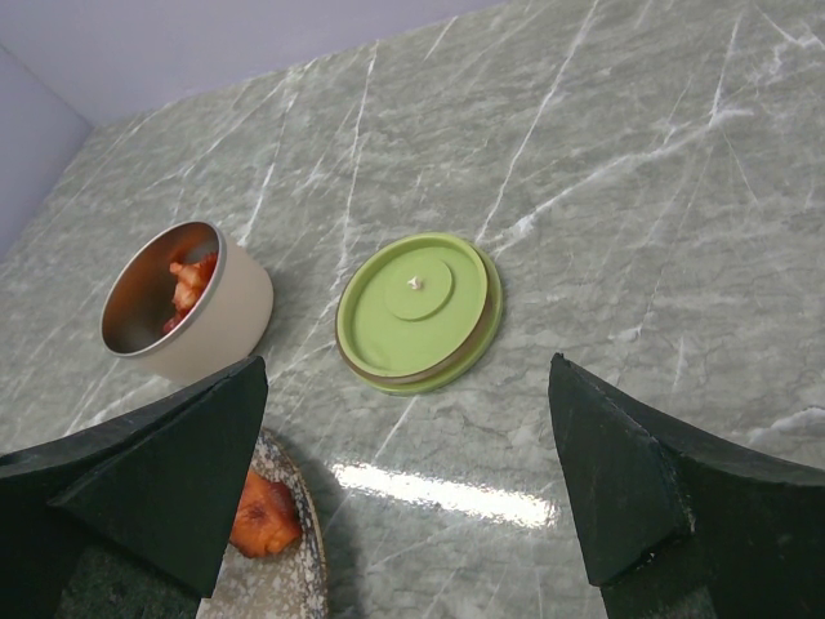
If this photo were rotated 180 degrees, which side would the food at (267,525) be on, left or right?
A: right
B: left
A
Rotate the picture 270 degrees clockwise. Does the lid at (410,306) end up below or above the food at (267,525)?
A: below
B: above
B
